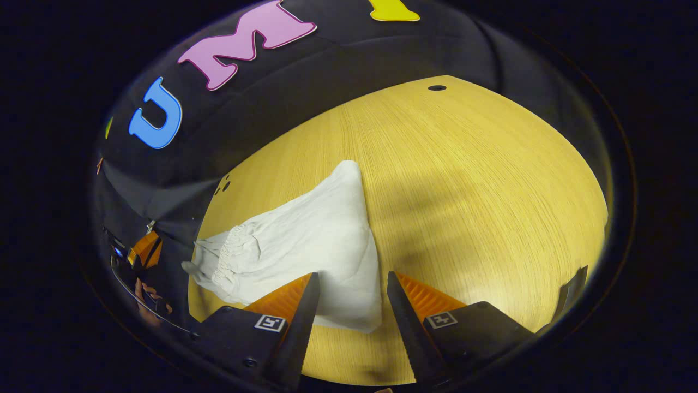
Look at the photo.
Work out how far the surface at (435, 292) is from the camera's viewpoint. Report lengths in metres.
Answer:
About 0.097 m
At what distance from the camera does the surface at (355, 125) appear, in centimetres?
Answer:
About 37.5 cm
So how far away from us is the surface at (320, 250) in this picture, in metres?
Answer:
About 0.183 m
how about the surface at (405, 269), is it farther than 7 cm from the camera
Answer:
Yes
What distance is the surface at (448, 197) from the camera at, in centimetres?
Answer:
About 17.8 cm
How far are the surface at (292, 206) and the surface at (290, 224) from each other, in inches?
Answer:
About 1.7 in
